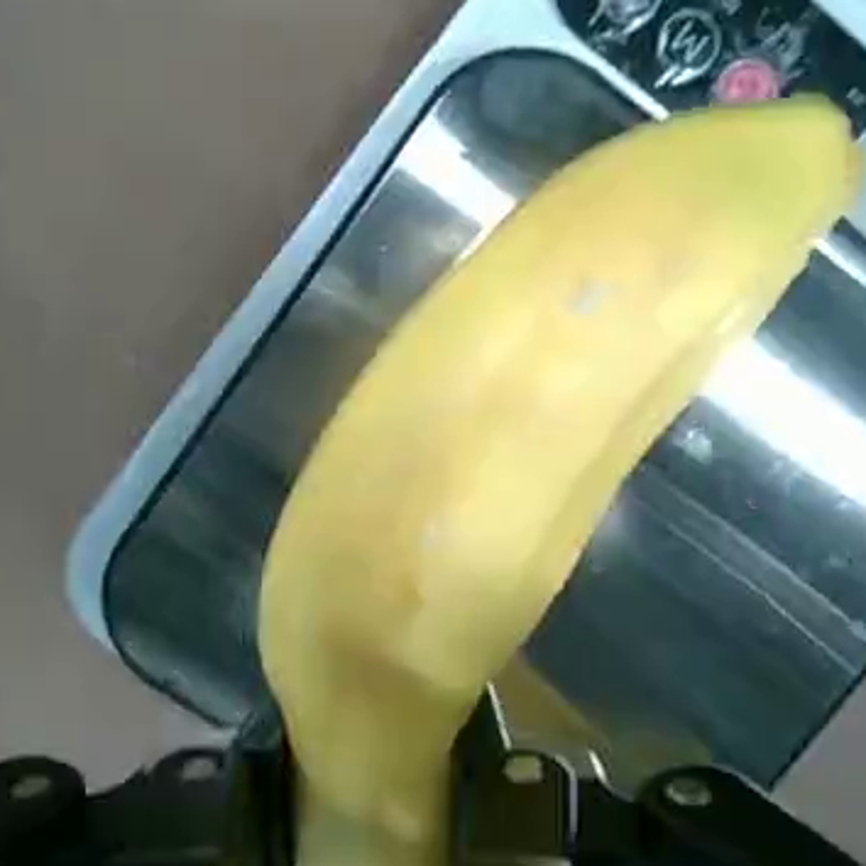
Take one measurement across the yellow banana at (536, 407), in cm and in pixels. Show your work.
True size: about 11.4 cm
Edge pixels: (299, 838), (698, 114)
Size in pixels = sqrt((698 - 299)^2 + (838 - 114)^2) = 827 px
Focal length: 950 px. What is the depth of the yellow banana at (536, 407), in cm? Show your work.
Distance = focal length * true size / size in pixels = 950 * 11.4 / 827 = 13.1 cm
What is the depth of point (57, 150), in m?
0.20
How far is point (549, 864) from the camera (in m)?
0.09
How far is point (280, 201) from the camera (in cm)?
20.2
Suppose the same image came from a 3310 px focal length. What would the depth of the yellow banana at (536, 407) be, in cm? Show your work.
Distance = focal length * true size / size in pixels = 3310 * 11.4 / 827 = 45.6 cm
